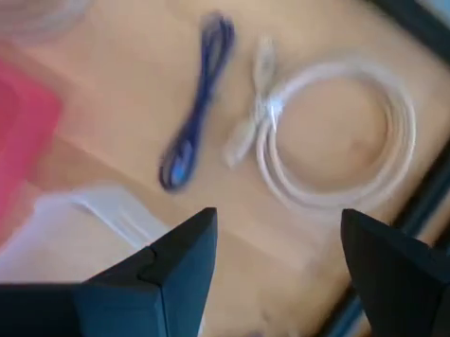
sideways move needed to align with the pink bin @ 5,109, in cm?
21.0 cm to the left.
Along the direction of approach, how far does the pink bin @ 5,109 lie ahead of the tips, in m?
About 0.150 m along the axis.
